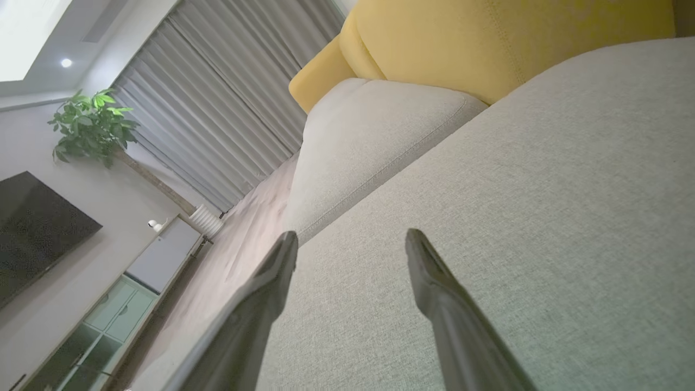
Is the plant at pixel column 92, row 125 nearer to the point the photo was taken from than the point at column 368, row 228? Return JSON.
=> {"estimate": false}
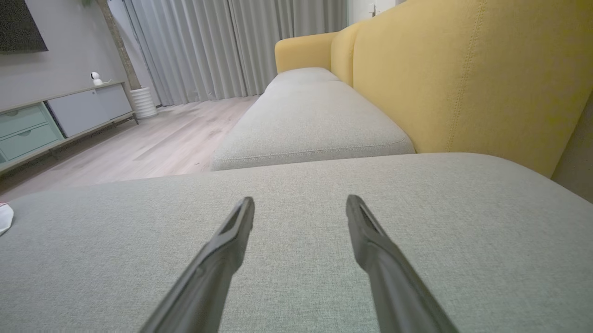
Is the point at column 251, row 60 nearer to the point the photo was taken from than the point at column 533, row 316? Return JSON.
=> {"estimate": false}
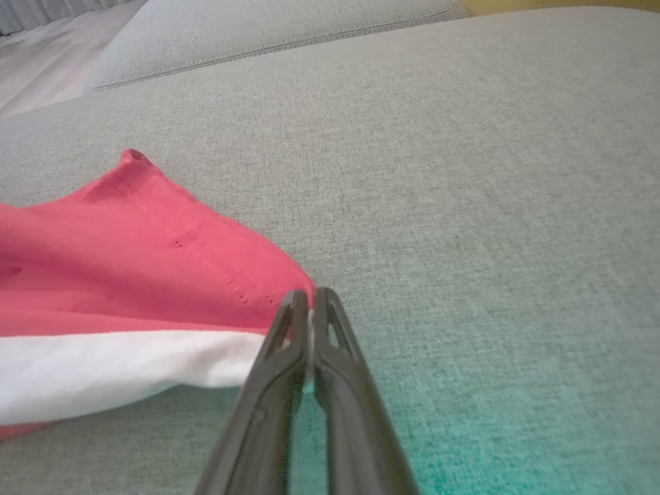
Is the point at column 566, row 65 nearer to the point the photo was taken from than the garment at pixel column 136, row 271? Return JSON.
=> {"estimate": false}
